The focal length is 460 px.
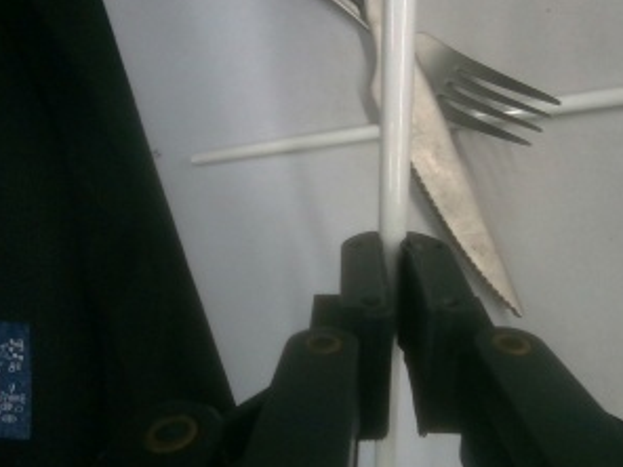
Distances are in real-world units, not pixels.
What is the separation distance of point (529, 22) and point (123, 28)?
5.88 inches

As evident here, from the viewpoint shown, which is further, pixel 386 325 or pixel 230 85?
pixel 230 85

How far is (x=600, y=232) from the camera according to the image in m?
0.162

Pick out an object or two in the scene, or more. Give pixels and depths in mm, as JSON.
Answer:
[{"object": "thin white plastic chopstick", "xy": [394, 112], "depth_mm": 84}]

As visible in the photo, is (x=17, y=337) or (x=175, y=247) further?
(x=17, y=337)

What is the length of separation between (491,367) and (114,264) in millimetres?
189

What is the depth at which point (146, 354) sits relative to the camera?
0.217 m

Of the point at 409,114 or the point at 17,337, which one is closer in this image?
the point at 409,114

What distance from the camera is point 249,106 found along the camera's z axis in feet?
0.561

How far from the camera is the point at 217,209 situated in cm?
17.3

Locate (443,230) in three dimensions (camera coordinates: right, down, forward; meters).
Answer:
(0.049, -0.001, 0.167)

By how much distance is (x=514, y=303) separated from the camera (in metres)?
0.162

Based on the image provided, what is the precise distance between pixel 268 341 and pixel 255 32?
0.114m

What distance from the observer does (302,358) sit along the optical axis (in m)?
0.066

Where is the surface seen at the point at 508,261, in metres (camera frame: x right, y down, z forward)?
(0.074, 0.011, 0.165)

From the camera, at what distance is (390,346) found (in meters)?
0.074

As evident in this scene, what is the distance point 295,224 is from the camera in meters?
0.171
